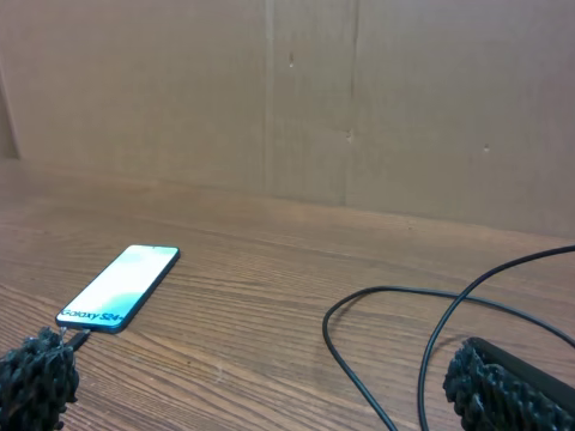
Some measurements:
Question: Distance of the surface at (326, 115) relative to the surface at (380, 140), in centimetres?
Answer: 9 centimetres.

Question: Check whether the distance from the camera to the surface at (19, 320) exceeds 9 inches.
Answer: Yes.

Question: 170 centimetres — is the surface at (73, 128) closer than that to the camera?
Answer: Yes.

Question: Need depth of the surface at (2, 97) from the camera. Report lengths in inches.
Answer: 34 inches.

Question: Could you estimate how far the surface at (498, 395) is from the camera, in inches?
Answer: 3 inches.

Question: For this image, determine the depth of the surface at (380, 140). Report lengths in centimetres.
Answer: 59 centimetres.

